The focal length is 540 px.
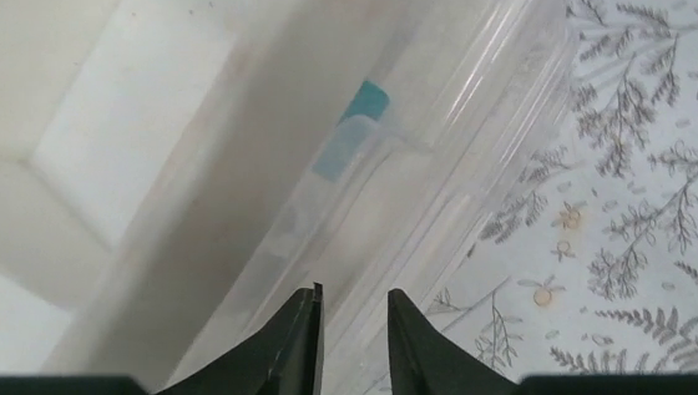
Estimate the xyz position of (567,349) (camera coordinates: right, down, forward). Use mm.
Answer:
(109, 76, 260)

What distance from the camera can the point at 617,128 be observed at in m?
0.266

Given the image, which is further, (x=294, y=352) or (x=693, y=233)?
(x=693, y=233)

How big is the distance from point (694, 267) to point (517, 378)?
0.099 metres

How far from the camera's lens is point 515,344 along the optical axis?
0.269 m

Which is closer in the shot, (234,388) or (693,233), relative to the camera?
(234,388)

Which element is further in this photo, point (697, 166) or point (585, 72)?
point (585, 72)

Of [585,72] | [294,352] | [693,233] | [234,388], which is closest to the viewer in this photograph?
[234,388]

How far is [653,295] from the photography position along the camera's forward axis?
9.78 inches

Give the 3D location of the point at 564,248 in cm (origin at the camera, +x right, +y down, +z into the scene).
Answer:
(10.9, 2.6, 26.7)

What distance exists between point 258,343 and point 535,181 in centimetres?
21.6

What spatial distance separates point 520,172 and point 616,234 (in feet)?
0.182

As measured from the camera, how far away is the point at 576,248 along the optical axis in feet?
0.870

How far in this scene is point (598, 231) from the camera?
0.262 m

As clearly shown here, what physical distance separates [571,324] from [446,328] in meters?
0.063

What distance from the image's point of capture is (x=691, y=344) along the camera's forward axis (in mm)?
239

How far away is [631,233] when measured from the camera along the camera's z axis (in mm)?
256

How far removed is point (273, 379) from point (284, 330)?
0.025 meters

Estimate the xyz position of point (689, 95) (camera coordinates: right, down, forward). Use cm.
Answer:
(16.5, -4.9, 25.6)

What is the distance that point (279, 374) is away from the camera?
0.084 meters

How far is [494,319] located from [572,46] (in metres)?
0.149

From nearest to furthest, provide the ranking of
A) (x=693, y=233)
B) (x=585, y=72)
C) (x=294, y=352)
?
(x=294, y=352), (x=693, y=233), (x=585, y=72)

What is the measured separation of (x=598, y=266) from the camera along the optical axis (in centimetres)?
26.0
